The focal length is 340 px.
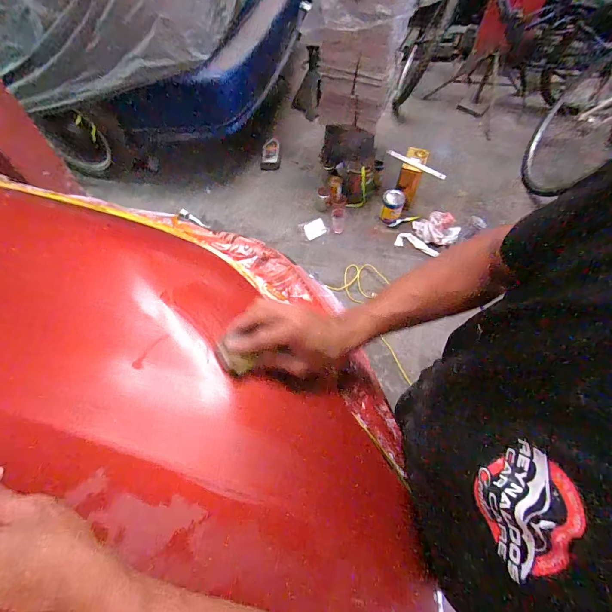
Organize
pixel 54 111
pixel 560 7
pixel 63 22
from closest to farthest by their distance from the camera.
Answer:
pixel 63 22, pixel 54 111, pixel 560 7

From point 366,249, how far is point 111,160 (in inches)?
53.67

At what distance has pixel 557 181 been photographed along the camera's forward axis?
184.5 cm

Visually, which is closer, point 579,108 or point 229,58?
point 229,58

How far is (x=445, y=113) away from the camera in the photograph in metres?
2.150

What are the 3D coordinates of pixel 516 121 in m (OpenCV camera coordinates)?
(1.320, -1.155, 2.143)

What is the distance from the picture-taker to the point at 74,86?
1492 millimetres

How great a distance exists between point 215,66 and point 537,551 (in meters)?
1.859

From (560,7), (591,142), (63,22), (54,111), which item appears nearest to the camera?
(63,22)

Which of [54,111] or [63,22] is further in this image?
[54,111]

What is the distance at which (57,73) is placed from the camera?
144.7 centimetres

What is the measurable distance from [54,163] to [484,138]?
2418 millimetres

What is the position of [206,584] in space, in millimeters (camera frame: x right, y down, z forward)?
(-79, 220, 270)

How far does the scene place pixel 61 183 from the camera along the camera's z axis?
1.636 meters

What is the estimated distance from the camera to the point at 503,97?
86.13 inches

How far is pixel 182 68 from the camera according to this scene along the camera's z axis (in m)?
1.490

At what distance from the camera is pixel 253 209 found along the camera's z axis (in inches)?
69.65

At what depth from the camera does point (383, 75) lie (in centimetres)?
148.4

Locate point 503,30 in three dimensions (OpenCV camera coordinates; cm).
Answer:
(119.5, -166.6, 206.7)

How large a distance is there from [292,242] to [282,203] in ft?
0.702

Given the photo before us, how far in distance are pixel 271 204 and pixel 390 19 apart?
0.888 m

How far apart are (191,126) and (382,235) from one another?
1130mm

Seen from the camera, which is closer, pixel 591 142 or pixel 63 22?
pixel 63 22
